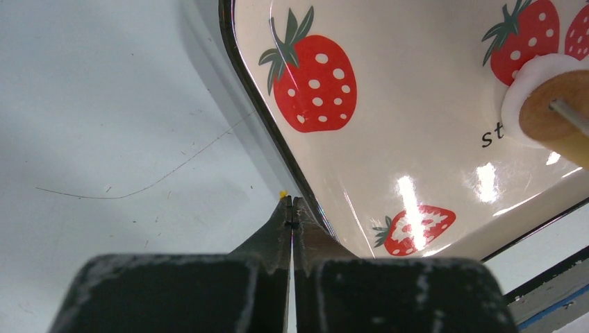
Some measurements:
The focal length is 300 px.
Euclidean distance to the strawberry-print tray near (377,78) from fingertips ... 7.8 cm.
